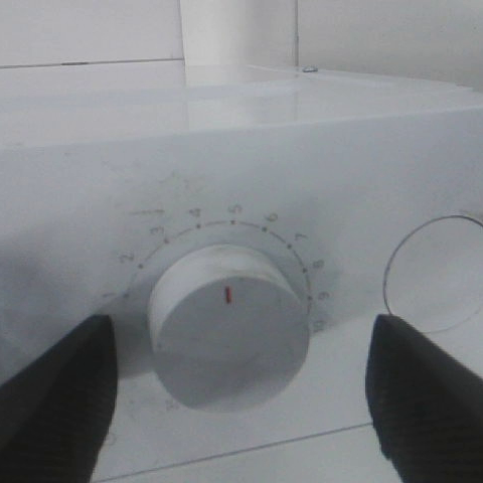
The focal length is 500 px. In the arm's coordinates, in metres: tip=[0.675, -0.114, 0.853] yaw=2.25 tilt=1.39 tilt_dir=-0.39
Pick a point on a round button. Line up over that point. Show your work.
Round button: pixel (444, 271)
Where the gripper would land: (244, 351)
Gap right in the image ≈ -0.013 m (measured parallel to the ground, though from here the point appears right of the landing spot)
Gap up in the image ≈ -0.002 m
Image right, in the arm's axes = (cos(yaw), sin(yaw)) = (cos(2.25), sin(2.25)) = (-0.628, 0.778)
Image up, in the arm's axes = (-sin(yaw), cos(yaw)) = (-0.778, -0.628)
Move = gap right * image right + gap up * image up = -0.013 * (-0.628, 0.778) + (-0.002) * (-0.778, -0.628) = (0.010, -0.009) m
Target = tip + move = (0.675, -0.114) + (0.010, -0.009) = (0.685, -0.123) m
Length of the move = sqrt(0.010^2 + (-0.009)^2) = 0.013 m
Lined up to begin with (within 0.02 m)? 0.013 < 0.02, so yes
